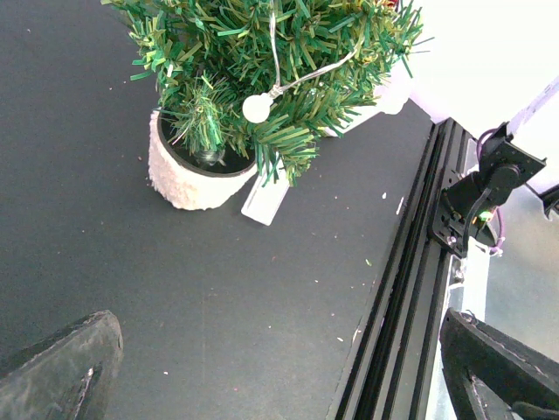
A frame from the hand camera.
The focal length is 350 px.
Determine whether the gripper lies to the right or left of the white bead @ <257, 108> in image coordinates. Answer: right
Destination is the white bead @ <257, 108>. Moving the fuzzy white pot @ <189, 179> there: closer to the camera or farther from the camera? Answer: closer
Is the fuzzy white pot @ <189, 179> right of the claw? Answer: no
